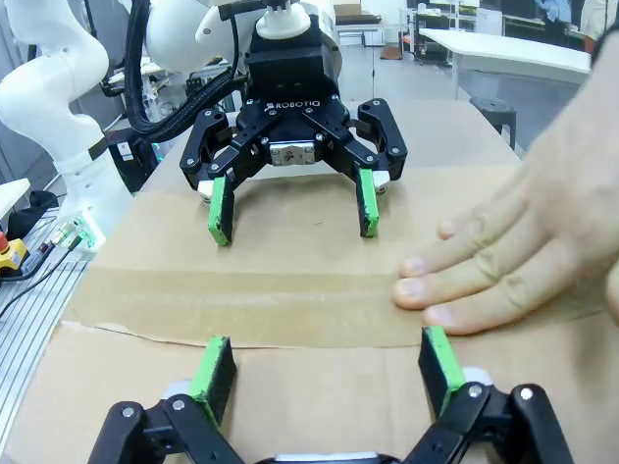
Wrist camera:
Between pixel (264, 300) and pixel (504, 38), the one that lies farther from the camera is pixel (504, 38).
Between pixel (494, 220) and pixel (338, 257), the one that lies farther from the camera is pixel (338, 257).
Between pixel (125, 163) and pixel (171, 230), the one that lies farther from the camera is pixel (125, 163).
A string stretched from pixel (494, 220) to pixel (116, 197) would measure 0.640 m.
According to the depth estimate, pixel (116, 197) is 0.603 m from the camera.
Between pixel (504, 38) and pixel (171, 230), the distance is 1.852 m.
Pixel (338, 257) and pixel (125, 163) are 1.907 m apart.
